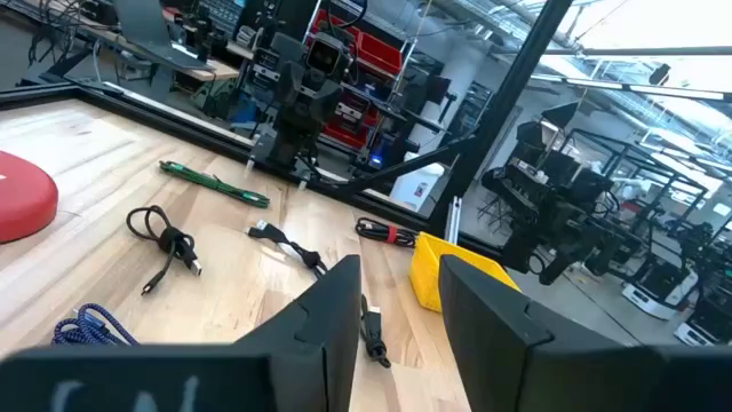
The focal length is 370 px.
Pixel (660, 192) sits 4.5 m from the camera.
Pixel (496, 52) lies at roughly 4.9 m from the camera.
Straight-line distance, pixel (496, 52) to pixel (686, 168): 2.7 m.
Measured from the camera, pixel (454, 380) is 0.4 m away.
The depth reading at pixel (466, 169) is 0.8 m.
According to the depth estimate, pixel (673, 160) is 4.5 m from the camera.
